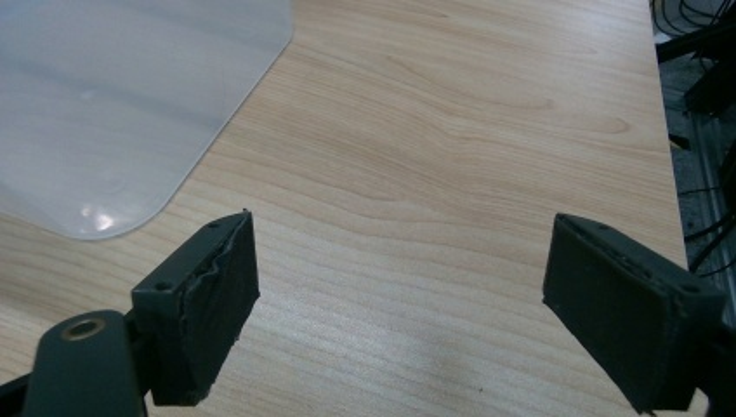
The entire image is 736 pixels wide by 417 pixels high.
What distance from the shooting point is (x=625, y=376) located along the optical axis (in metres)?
0.072

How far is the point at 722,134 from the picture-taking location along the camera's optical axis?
132.0 cm

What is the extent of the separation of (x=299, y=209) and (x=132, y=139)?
88mm

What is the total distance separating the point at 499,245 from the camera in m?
0.166

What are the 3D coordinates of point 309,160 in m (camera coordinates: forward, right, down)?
(0.181, -0.028, -0.023)

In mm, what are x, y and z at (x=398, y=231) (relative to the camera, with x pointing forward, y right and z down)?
(165, 14, 10)

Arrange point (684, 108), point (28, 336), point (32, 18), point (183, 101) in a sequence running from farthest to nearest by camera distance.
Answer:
point (684, 108), point (32, 18), point (183, 101), point (28, 336)

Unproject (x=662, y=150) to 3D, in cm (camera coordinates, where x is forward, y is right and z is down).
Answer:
(20.3, 16.0, -3.1)

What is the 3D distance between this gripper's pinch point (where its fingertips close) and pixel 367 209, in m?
0.059

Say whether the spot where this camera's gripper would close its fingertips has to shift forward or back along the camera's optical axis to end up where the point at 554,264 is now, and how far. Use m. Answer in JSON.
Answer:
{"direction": "back", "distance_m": 0.020}

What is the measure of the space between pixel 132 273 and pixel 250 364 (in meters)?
0.060

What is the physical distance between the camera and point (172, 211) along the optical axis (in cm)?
16.2

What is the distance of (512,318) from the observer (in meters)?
0.149

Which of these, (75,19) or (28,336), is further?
(75,19)

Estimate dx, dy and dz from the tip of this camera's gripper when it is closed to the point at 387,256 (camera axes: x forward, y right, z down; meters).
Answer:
(0.047, 0.000, 0.014)

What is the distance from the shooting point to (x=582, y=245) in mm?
82

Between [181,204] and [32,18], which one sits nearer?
[181,204]

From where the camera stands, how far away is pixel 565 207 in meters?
0.179

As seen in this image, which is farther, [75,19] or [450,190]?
[75,19]

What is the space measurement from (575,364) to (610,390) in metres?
0.014

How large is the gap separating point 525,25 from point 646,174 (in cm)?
12.7

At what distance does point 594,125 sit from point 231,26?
219 millimetres

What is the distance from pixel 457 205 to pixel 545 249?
0.141 ft

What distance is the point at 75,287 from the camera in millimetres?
142

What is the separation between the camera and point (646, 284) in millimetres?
66

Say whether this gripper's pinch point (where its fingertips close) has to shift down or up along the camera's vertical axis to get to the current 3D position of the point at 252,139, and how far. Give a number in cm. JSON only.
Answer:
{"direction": "up", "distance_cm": 4.0}

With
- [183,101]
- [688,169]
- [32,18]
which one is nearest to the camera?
[183,101]
